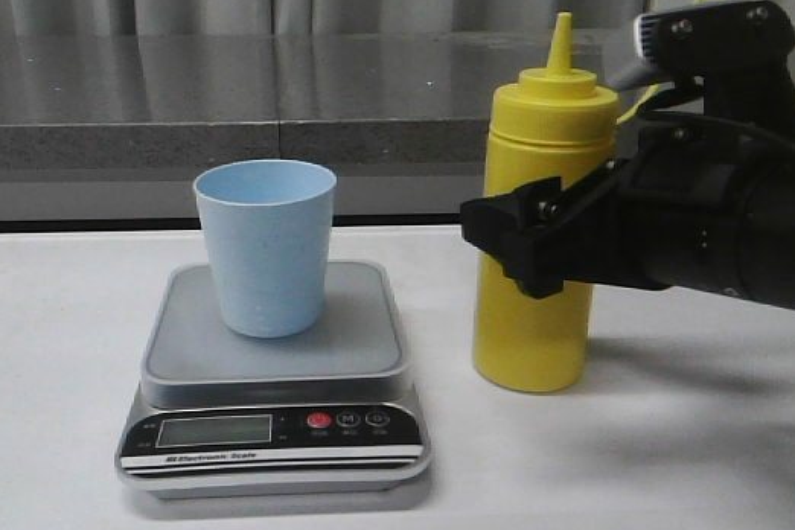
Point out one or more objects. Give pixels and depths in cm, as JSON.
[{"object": "silver electronic kitchen scale", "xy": [217, 408], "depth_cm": 37.6}]
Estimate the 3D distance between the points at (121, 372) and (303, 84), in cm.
87.4
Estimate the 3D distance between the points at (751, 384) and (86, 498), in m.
0.364
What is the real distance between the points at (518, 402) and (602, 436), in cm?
4.7
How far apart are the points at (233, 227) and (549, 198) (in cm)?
15.2
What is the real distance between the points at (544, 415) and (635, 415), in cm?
4.9
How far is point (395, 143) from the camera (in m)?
0.633
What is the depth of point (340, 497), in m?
0.348
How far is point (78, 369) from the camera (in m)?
0.453
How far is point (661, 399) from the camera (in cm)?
41.4
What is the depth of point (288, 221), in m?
0.371
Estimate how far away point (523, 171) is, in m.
0.378
